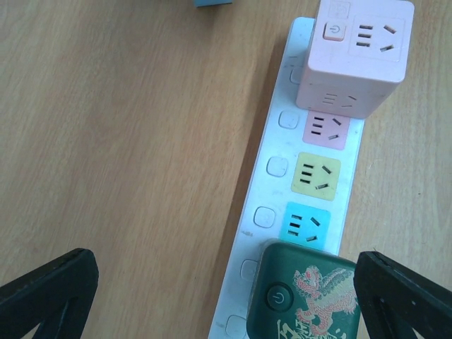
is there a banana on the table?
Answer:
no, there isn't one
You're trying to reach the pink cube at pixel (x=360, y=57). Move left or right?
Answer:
right
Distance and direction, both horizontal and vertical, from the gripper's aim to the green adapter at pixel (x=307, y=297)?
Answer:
right 0.044 m, down 0.055 m
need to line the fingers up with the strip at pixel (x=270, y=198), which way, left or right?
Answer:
right
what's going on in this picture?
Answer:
a long white power strip with colored sockets lies on a wooden surface, with a pink cube-shaped outlet block and a dark green item with a dragon design on it, and black gripper fingers at the bottom.
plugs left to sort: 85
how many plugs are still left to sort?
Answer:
85 plugs
